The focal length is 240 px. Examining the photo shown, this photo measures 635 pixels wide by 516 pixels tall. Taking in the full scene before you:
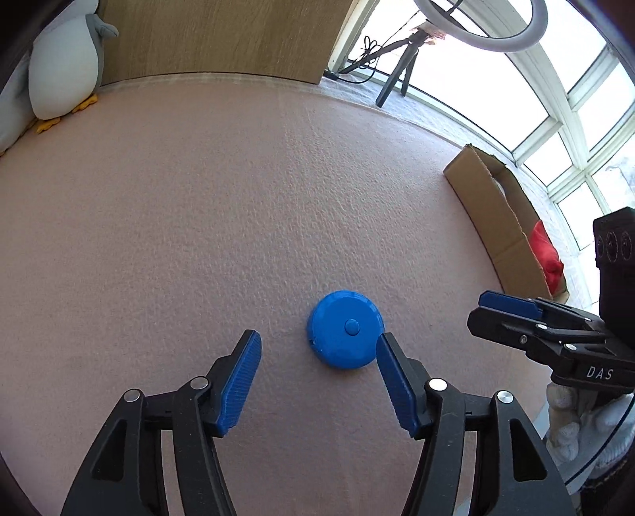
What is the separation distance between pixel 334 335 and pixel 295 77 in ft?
1.260

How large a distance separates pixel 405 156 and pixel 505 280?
0.210 m

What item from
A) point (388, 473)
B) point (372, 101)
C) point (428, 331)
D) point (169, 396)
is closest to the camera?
point (169, 396)

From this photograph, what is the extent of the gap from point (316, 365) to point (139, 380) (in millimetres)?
107

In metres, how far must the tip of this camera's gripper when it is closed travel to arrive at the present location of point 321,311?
0.017

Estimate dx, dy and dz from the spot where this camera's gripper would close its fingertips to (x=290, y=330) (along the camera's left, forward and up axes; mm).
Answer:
(17, 14, -1)

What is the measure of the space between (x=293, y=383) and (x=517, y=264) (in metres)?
0.284

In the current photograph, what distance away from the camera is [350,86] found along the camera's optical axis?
0.362 metres

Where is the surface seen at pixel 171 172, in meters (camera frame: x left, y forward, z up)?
(0.119, 0.160, 0.080)

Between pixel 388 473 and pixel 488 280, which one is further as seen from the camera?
pixel 488 280

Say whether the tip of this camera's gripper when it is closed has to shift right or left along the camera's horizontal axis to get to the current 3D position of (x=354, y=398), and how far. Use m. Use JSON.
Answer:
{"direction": "right", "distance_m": 0.022}

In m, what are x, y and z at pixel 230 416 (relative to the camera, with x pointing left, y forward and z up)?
(0.029, 0.066, -0.048)

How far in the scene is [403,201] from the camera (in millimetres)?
240

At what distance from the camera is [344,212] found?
0.201m

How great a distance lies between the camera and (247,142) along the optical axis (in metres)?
0.201

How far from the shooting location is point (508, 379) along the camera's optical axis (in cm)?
19.3

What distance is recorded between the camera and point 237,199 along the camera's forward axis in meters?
0.170

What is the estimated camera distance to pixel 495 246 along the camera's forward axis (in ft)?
0.835

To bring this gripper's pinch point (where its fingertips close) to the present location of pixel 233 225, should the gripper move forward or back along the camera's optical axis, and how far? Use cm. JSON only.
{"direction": "forward", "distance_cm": 3.0}

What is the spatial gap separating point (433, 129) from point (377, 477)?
56.6 centimetres

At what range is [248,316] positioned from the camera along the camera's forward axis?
0.139 meters

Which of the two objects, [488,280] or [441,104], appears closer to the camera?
[488,280]

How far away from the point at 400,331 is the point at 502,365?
15.6 centimetres

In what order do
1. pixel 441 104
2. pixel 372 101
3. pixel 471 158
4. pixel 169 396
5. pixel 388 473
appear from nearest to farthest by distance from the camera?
pixel 169 396, pixel 388 473, pixel 471 158, pixel 372 101, pixel 441 104

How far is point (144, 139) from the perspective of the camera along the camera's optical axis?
0.534 feet

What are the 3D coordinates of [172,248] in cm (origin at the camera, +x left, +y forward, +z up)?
(9.5, 13.8, 1.4)
